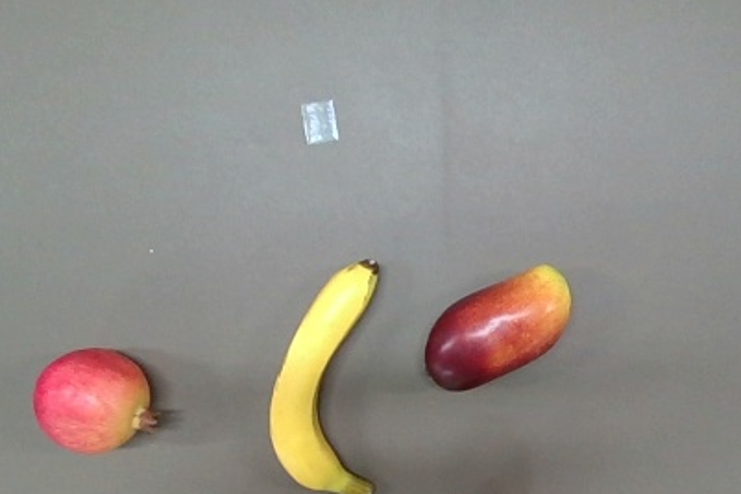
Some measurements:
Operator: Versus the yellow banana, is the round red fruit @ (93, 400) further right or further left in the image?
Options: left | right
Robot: left
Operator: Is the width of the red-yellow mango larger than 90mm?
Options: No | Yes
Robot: No
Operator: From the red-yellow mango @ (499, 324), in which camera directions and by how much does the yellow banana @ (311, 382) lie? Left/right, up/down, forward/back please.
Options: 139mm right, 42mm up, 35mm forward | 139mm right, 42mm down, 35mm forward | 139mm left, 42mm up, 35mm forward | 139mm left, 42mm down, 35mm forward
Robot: 139mm left, 42mm down, 35mm forward
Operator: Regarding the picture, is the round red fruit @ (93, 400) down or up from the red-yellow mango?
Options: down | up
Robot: down
